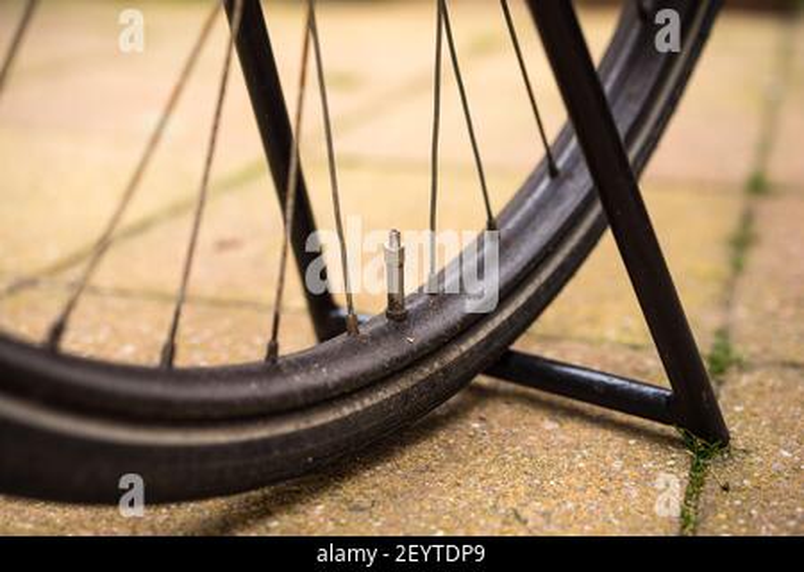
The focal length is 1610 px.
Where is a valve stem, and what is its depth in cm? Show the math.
Pixel: (395, 277)
Endpoints: (395, 231), (397, 320)
Size in pixels = √((397 - 395)² + (320 - 231)²) = 89 px
Real size ≈ 3.3 cm
Distance = focal length × real size / size in pixels = 1610 × 3.3 / 89 = 59.7 cm
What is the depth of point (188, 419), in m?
0.53
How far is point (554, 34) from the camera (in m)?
0.56
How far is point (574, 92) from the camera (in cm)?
56.6
